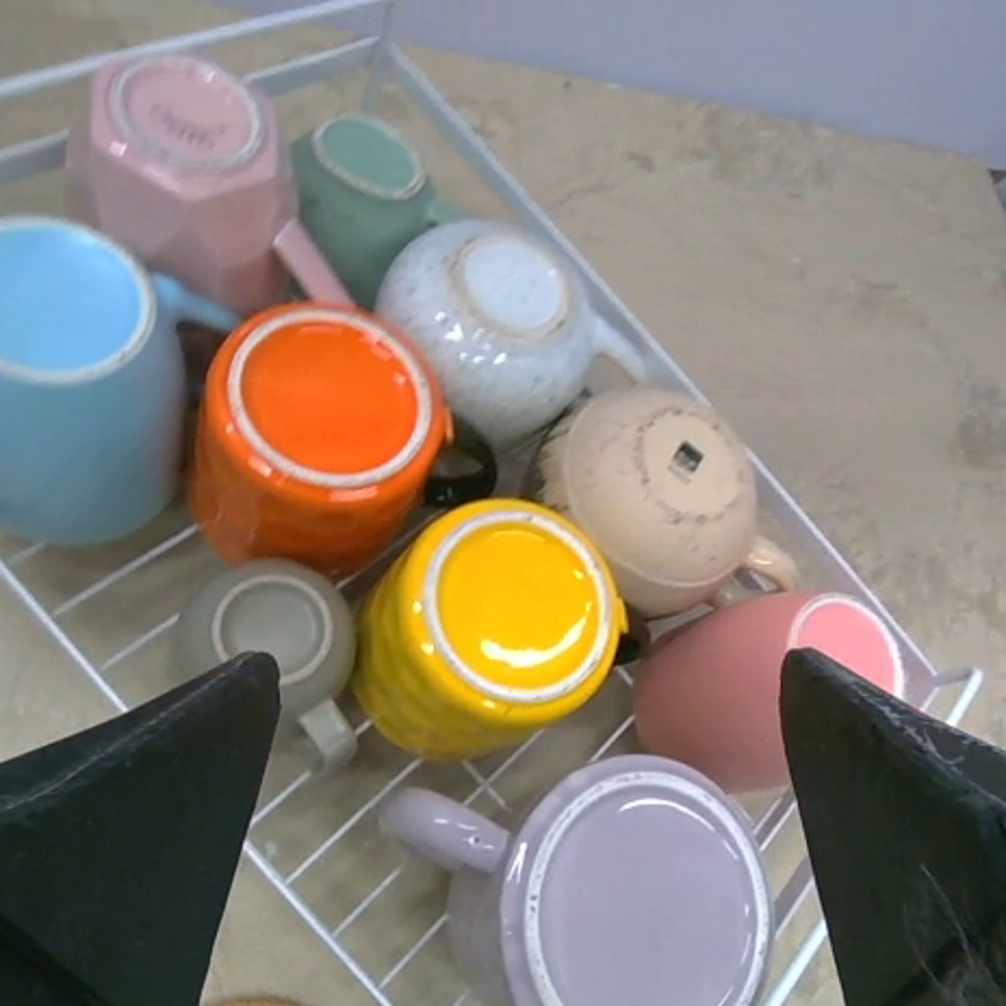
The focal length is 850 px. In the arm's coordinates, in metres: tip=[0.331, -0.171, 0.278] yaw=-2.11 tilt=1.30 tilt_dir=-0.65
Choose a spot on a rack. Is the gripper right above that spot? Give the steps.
Rack: pixel (109, 601)
Spot straight below the gripper: (320, 825)
Error right in the image ≈ -0.100 m
Error up in the image ≈ 0.085 m
Image right, in the arm's axes = (cos(yaw), sin(yaw)) = (cos(-2.11), sin(-2.11)) = (-0.513, -0.858)
Image up, in the arm's axes = (-sin(yaw), cos(yaw)) = (0.858, -0.513)
Move = error right × image right + error up × image up = -0.100 × (-0.513, -0.858) + 0.085 × (0.858, -0.513) = (0.124, 0.042) m
New position = tip + move = (0.331, -0.171) + (0.124, 0.042) = (0.455, -0.129) m
Distance to move = √(0.124² + 0.042²) = 0.131 m
Lined up (within 0.02 m)? 0.131 ≥ 0.02, so no
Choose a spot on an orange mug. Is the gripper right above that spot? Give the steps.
Orange mug: pixel (326, 423)
Spot straight below the gripper: (320, 825)
Error right in the image ≈ -0.031 m
Error up in the image ≈ 0.116 m
Image right, in the arm's axes = (cos(yaw), sin(yaw)) = (cos(-2.11), sin(-2.11)) = (-0.513, -0.858)
Image up, in the arm's axes = (-sin(yaw), cos(yaw)) = (0.858, -0.513)
Move = error right × image right + error up × image up = -0.031 × (-0.513, -0.858) + 0.116 × (0.858, -0.513) = (0.115, -0.033) m
New position = tip + move = (0.331, -0.171) + (0.115, -0.033) = (0.446, -0.204) m
Distance to move = √(0.115² + (-0.033)²) = 0.120 m
Lined up (within 0.02 m)? 0.120 ≥ 0.02, so no
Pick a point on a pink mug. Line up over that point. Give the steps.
Pink mug: pixel (176, 168)
Spot straight below the gripper: (320, 825)
Error right in the image ≈ -0.092 m
Error up in the image ≈ 0.181 m
Image right, in the arm's axes = (cos(yaw), sin(yaw)) = (cos(-2.11), sin(-2.11)) = (-0.513, -0.858)
Image up, in the arm's axes = (-sin(yaw), cos(yaw)) = (0.858, -0.513)
Move = error right × image right + error up × image up = -0.092 × (-0.513, -0.858) + 0.181 × (0.858, -0.513) = (0.202, -0.014) m
New position = tip + move = (0.331, -0.171) + (0.202, -0.014) = (0.533, -0.185) m
Distance to move = √(0.202² + (-0.014)²) = 0.202 m
Already lined up (within 0.02 m)? 0.202 ≥ 0.02, so no
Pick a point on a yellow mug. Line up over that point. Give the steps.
Yellow mug: pixel (488, 629)
Spot straight below the gripper: (320, 825)
Error right in the image ≈ 0.032 m
Error up in the image ≈ 0.052 m
Image right, in the arm's axes = (cos(yaw), sin(yaw)) = (cos(-2.11), sin(-2.11)) = (-0.513, -0.858)
Image up, in the arm's axes = (-sin(yaw), cos(yaw)) = (0.858, -0.513)
Move = error right × image right + error up × image up = 0.032 × (-0.513, -0.858) + 0.052 × (0.858, -0.513) = (0.028, -0.054) m
New position = tip + move = (0.331, -0.171) + (0.028, -0.054) = (0.359, -0.225) m
Distance to move = √(0.028² + (-0.054)²) = 0.061 m
Already lined up (within 0.02 m)? 0.061 ≥ 0.02, so no
